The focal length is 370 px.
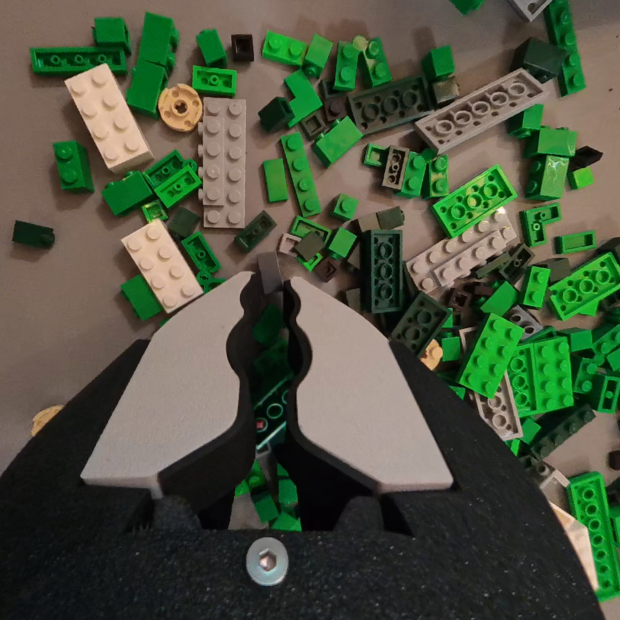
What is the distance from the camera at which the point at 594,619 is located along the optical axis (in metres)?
0.05

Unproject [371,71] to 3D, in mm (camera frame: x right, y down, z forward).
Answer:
(23, -91, 142)

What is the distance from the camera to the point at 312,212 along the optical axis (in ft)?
0.48

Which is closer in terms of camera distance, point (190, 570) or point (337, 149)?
point (190, 570)

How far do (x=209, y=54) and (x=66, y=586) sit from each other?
154 mm

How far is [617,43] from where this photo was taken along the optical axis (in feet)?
0.55

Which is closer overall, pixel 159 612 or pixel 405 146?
pixel 159 612

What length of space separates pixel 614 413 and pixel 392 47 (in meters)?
0.19

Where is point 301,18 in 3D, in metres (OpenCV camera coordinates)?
(-0.004, -0.113, 0.141)

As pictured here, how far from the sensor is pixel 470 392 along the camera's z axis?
0.533 ft

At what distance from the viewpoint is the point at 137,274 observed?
5.46 inches

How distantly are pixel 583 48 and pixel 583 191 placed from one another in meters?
0.06

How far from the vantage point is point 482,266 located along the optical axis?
0.531ft

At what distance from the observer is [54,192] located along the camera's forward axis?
0.13 metres

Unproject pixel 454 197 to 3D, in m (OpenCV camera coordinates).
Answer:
(0.059, -0.047, 0.159)

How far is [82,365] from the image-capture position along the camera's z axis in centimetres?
13.8

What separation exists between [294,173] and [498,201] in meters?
0.09

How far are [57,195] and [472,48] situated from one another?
0.17m

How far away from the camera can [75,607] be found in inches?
1.67

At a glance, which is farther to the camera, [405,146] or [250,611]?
[405,146]
